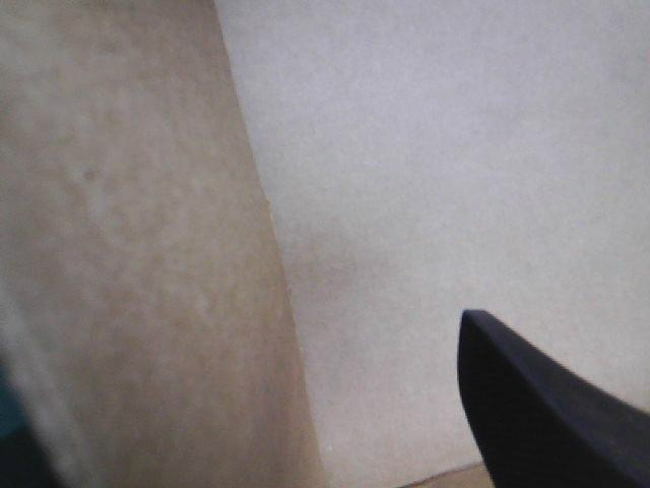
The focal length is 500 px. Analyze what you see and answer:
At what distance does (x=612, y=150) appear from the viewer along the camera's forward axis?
162 mm

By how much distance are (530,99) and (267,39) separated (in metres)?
0.079

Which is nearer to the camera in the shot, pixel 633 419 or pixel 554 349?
pixel 633 419

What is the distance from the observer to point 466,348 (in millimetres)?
114

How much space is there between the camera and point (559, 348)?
7.21 inches

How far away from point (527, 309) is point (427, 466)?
0.069 metres

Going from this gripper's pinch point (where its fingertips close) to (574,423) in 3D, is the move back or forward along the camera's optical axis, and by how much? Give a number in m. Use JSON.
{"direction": "back", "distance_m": 0.047}

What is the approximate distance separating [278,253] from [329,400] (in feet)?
0.186

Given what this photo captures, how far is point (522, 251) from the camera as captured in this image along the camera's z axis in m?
0.168

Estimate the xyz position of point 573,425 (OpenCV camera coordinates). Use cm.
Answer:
(3.6, 2.9, 7.2)

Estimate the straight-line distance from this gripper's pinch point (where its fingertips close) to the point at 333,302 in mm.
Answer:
41

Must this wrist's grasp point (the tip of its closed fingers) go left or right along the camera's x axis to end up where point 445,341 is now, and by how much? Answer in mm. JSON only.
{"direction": "right", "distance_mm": 41}

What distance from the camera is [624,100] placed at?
15.7cm

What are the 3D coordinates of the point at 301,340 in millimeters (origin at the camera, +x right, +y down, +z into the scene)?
(-6, 39, 162)

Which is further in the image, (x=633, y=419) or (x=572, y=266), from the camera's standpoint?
(x=572, y=266)

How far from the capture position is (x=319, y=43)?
13.6cm

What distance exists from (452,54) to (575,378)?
9.3cm

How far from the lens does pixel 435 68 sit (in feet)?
0.470

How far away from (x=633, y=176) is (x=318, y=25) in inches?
4.51

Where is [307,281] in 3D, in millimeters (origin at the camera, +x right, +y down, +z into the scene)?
(-4, 19, 157)

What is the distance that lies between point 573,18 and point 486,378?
0.107 metres

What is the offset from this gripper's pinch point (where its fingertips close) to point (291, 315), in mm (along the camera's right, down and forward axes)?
(-11, -1, 37)

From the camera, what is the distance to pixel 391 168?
15.0 cm

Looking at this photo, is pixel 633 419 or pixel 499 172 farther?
pixel 499 172

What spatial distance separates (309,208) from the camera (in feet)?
0.492
